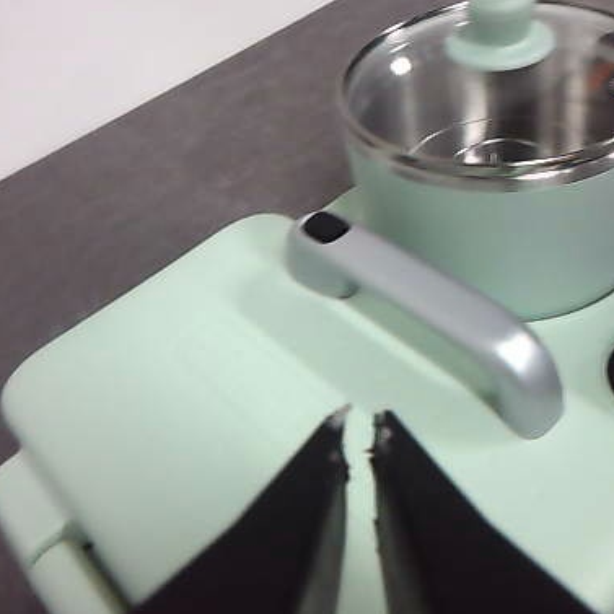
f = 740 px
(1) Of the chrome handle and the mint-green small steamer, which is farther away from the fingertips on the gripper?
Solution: mint-green small steamer
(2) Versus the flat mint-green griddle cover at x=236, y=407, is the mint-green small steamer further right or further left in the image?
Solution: right
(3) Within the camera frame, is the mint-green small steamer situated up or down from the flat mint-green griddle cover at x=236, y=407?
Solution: up
